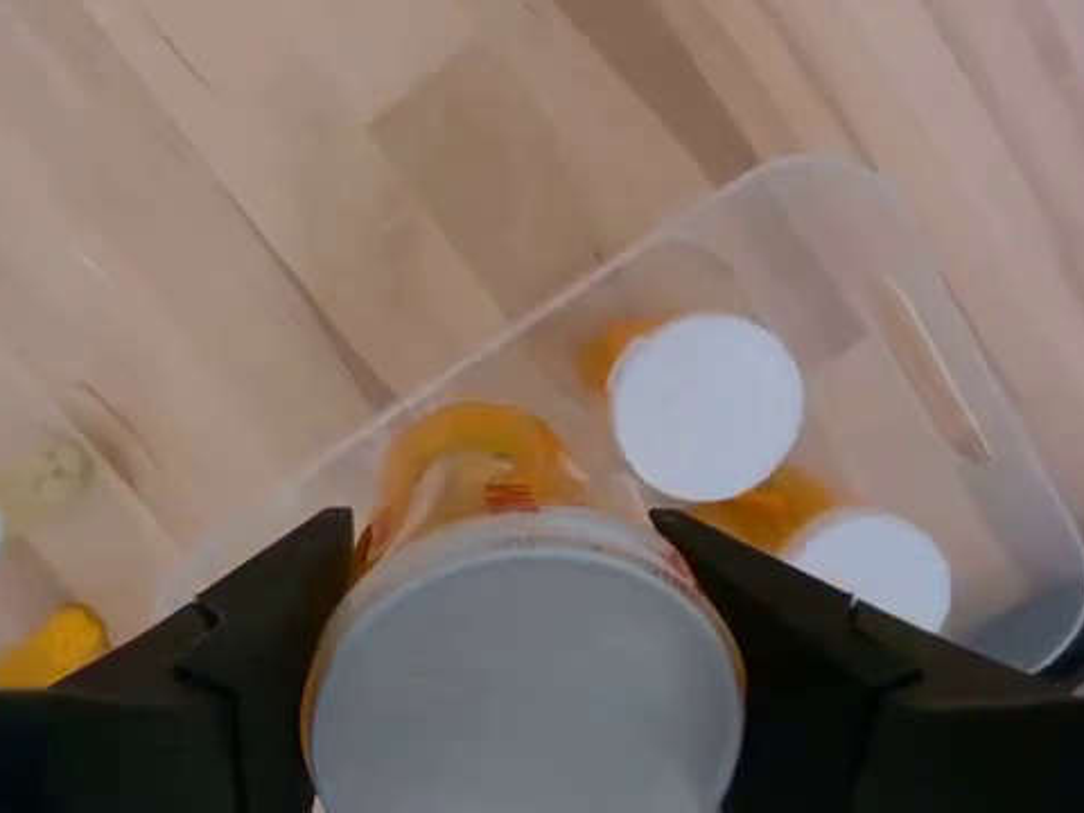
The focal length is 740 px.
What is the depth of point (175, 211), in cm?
23.5
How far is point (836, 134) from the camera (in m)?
0.228
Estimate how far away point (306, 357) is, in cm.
24.3
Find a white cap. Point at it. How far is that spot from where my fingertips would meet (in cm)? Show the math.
Where the fingertips would meet: at (511, 537), depth ~ 10.9 cm
White cap: at (707, 394), depth ~ 17.3 cm
Ahead = object depth - fingertip depth = 17.3 - 10.9 = 6.4 cm
Right of the fingertips ~ 5.3 cm
Down from the fingertips ~ -2.3 cm
Straight-line distance = sqrt(ahead**2 + right**2 + down**2) = sqrt(6.4**2 + 5.3**2 + (-2.3)**2) = 8.6 cm
